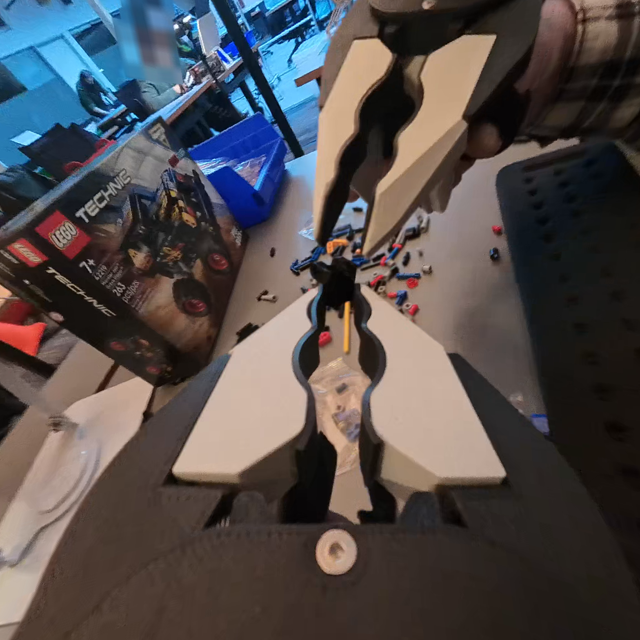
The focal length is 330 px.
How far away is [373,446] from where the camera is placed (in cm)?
6.9

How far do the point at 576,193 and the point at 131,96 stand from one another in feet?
13.739

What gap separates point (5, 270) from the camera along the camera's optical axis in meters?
0.275

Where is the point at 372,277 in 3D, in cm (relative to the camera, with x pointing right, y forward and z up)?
(5.6, 34.2, 4.4)

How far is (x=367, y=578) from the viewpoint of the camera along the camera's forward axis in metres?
0.046

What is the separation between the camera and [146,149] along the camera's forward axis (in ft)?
1.266

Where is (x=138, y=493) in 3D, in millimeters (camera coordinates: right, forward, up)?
(-33, 62, -32)

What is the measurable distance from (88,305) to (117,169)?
0.142 metres

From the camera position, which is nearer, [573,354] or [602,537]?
[602,537]

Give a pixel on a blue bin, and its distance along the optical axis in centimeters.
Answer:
(240, 182), 49.6 centimeters

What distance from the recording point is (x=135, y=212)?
1.132ft

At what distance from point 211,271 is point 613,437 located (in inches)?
16.11

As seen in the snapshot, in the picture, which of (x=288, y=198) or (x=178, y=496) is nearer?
(x=178, y=496)

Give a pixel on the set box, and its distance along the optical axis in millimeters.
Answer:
[117, 258], 312 millimeters

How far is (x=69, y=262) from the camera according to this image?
274 millimetres

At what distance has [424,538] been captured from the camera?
0.049m

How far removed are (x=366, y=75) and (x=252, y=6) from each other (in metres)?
6.238

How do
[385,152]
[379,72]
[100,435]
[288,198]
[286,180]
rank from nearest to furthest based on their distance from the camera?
[379,72] < [385,152] < [100,435] < [288,198] < [286,180]

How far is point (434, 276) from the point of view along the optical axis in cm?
30.2
